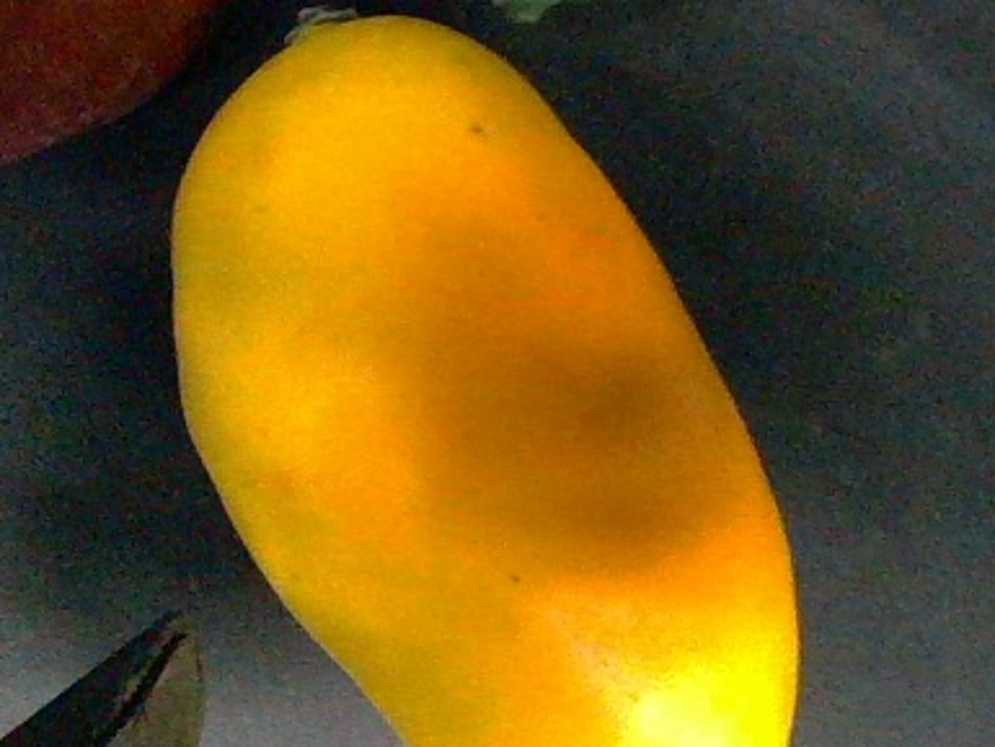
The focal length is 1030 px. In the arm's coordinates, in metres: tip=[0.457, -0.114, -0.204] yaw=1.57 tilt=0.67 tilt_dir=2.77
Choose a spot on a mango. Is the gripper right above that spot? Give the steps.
Mango: pixel (481, 458)
Going straight down, the gripper lands at: (589, 634)
Error right in the image ≈ -0.011 m
Error up in the image ≈ 0.017 m
Image right, in the arm's axes = (cos(yaw), sin(yaw)) = (cos(1.57), sin(1.57)) = (0.001, 1.000)
Image up, in the arm's axes = (-sin(yaw), cos(yaw)) = (-1.000, 0.001)
Move = error right * image right + error up * image up = -0.011 * (0.001, 1.000) + 0.017 * (-1.000, 0.001) = (-0.017, -0.011) m
New position = tip + move = (0.457, -0.114) + (-0.017, -0.011) = (0.440, -0.125) m
Length of the move = sqrt((-0.017)^2 + (-0.011)^2) = 0.02025 m
Lined up (within 0.02 m)? 0.02025 >= 0.02, so no
